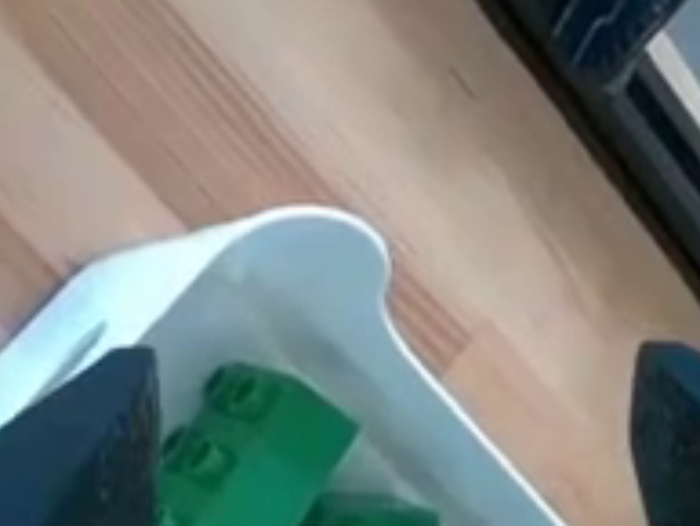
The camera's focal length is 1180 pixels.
The 3D distance between the surface at (248, 186) and the surface at (353, 408) comes to 2 inches.
From the viewpoint of this photo, the surface at (353, 408) is 11 inches away.
Ranking the surface at (248, 186) and the surface at (404, 368) by depth, the farther comes out as the surface at (248, 186).
The vector from the surface at (270, 357) to the surface at (404, 368) has a length of 2 inches.
The surface at (687, 30) has a depth from the camera of 60 inches.
The surface at (270, 357) sits 10 inches from the camera.
